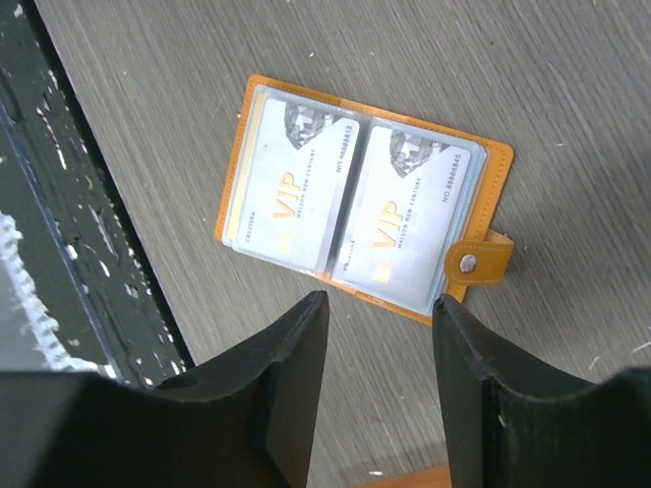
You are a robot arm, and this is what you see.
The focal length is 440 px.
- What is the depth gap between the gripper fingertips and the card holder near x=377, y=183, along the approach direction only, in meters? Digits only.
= 0.094
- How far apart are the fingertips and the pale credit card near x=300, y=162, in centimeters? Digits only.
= 11.9
